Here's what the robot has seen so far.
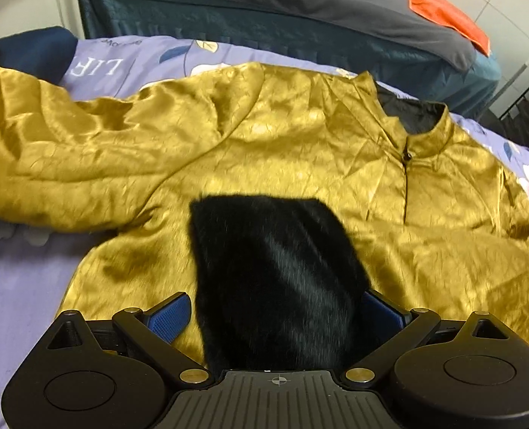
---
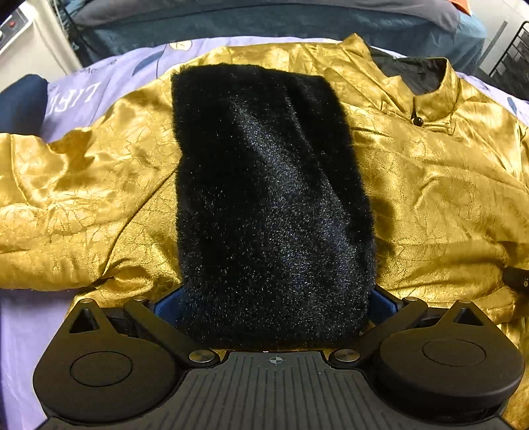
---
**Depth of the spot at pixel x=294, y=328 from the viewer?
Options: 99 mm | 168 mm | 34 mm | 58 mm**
99 mm

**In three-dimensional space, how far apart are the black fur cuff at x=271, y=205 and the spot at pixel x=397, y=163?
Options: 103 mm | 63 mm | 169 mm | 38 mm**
103 mm

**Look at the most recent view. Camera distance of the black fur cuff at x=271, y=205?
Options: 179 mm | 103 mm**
103 mm

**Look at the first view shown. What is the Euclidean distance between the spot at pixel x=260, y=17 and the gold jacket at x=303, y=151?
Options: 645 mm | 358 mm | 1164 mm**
645 mm

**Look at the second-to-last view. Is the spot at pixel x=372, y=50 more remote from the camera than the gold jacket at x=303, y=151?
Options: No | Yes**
Yes

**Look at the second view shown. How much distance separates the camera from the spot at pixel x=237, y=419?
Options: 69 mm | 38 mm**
38 mm

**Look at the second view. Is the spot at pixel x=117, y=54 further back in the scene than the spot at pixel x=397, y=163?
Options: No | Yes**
Yes

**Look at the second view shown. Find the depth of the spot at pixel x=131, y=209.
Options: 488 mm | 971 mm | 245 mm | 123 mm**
123 mm

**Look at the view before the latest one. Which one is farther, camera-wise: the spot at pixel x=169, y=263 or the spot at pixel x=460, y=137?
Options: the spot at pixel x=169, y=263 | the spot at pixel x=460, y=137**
the spot at pixel x=460, y=137

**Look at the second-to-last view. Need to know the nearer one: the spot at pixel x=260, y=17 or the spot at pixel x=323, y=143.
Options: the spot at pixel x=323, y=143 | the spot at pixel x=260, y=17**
the spot at pixel x=323, y=143

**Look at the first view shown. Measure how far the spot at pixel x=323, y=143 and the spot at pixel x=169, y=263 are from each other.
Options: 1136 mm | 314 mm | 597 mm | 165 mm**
165 mm

